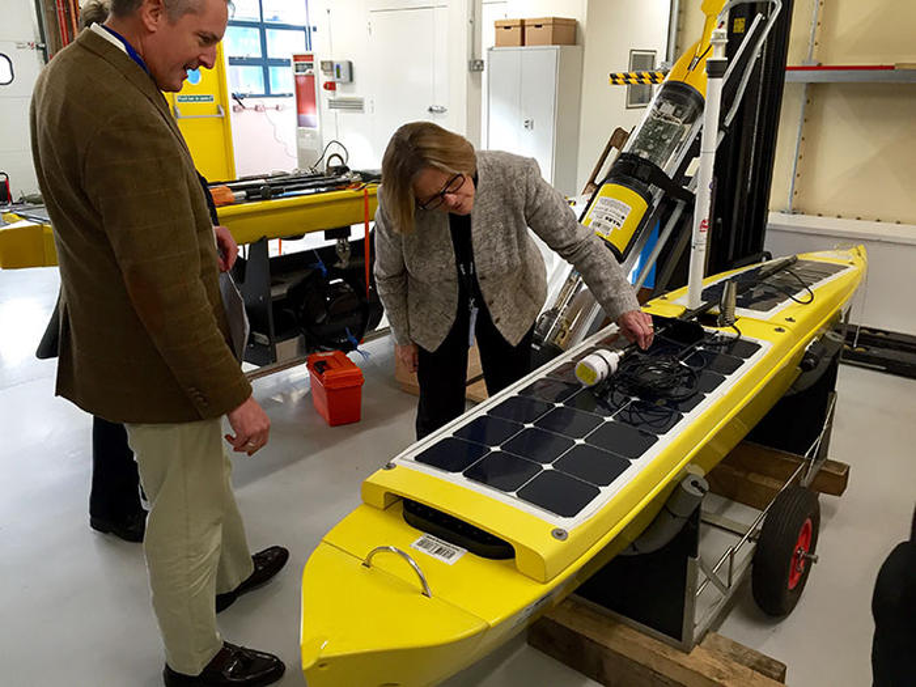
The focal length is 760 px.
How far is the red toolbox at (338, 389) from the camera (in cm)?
333.2
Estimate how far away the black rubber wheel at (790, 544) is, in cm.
203.1
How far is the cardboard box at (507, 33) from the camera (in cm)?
675.0
